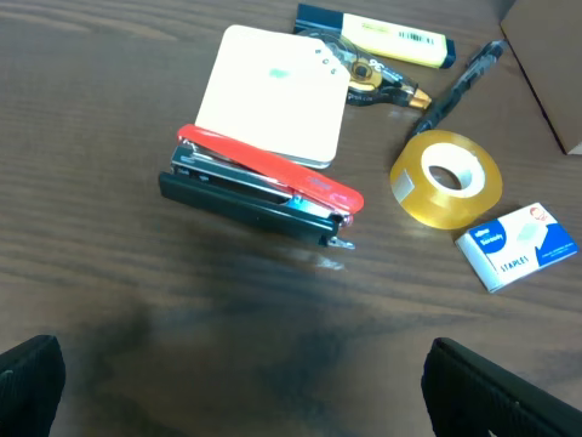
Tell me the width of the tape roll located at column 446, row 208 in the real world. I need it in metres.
0.053 metres

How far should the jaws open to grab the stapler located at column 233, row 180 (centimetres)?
3.8 centimetres

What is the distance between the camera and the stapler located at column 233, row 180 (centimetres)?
19.7 centimetres

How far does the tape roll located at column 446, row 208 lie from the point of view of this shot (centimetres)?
20.5 centimetres

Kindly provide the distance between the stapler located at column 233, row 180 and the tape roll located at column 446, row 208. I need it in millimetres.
112 millimetres

